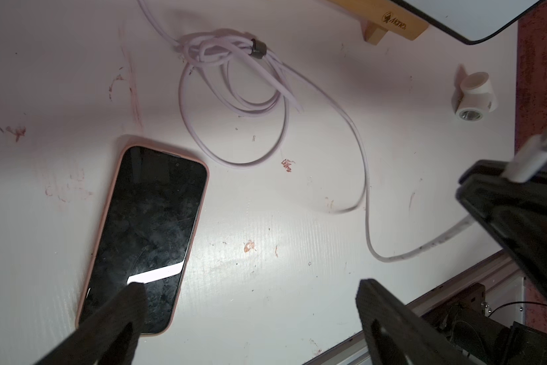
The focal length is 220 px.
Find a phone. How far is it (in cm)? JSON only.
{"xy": [156, 195], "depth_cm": 19.1}
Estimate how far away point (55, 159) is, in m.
0.17
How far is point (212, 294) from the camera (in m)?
0.23
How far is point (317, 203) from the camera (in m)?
0.28
